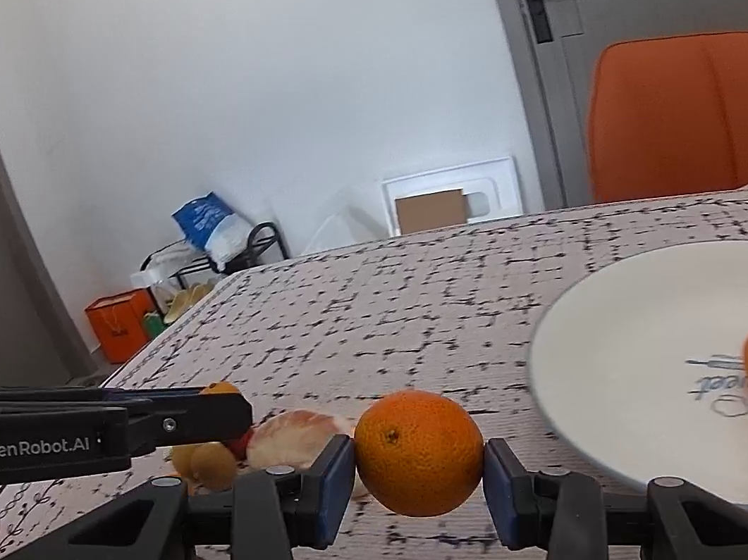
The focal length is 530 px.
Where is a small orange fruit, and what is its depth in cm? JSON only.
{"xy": [420, 449], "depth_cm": 12.8}
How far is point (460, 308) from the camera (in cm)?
38.0
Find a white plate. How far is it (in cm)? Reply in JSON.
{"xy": [636, 369], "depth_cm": 25.7}
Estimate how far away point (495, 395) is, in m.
0.282
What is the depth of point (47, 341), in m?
2.279
